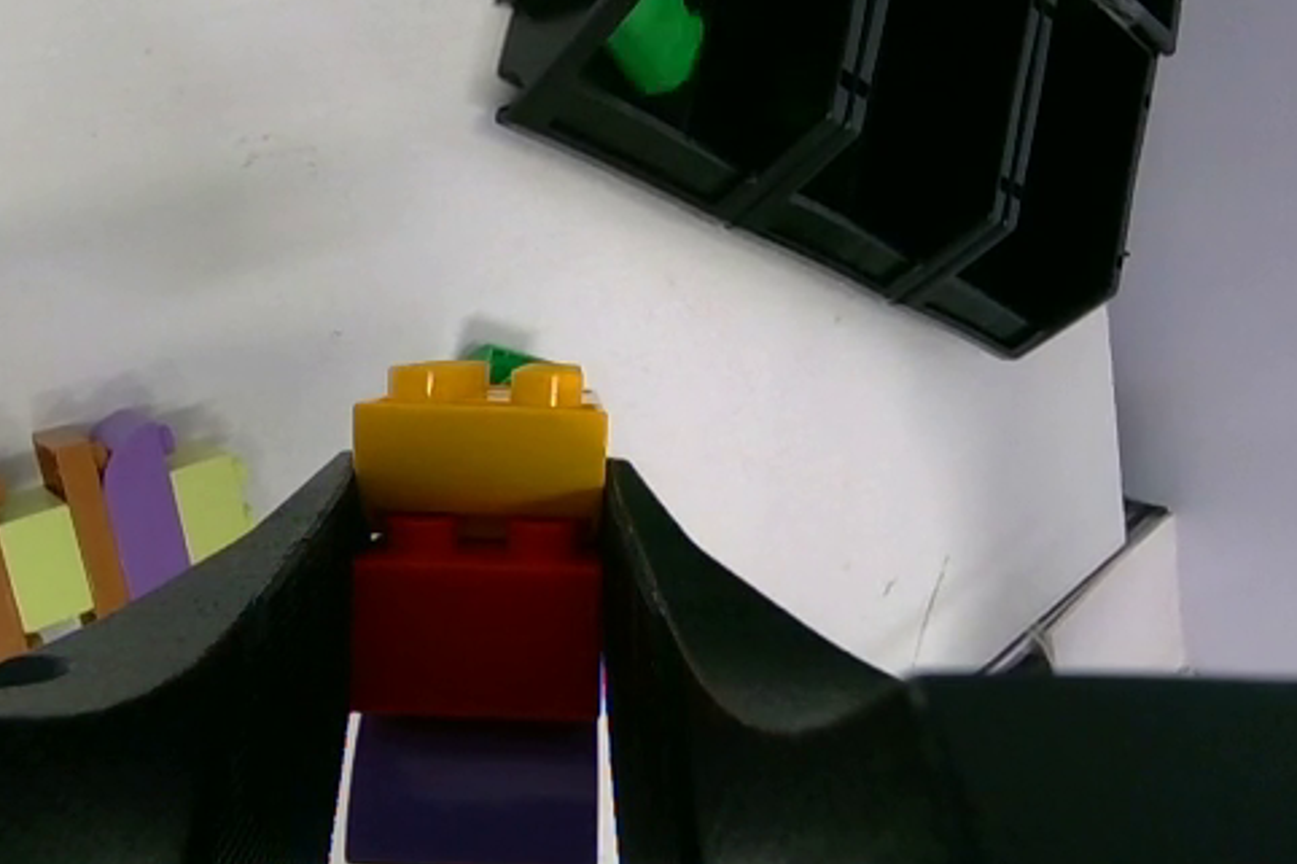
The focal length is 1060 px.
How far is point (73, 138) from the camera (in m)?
0.317
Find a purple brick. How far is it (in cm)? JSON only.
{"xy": [448, 795], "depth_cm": 12.4}
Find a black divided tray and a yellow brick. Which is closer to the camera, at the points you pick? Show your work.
Black divided tray: pixel (913, 103), depth ~ 52.1 cm
Yellow brick: pixel (453, 445), depth ~ 13.1 cm
Depths: 13.1 < 52.1
Closer: yellow brick
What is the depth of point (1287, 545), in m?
0.711
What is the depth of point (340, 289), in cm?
37.2
